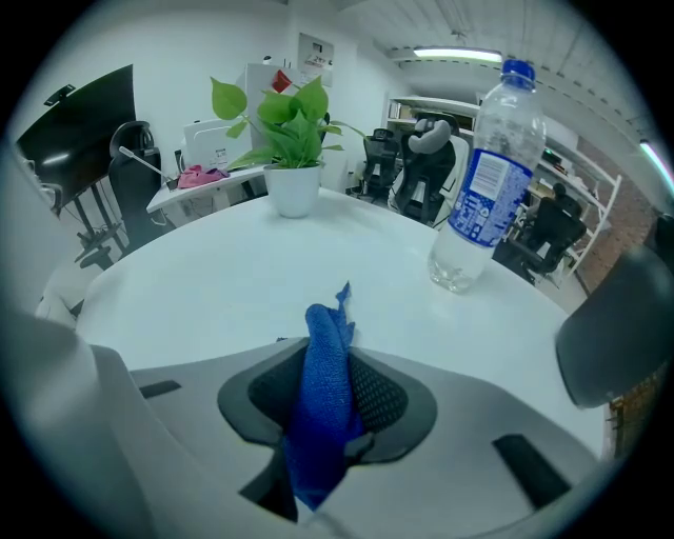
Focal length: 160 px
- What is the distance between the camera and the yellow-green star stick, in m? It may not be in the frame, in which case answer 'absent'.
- absent
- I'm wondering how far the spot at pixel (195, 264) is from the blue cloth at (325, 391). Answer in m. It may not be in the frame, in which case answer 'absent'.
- 0.219 m
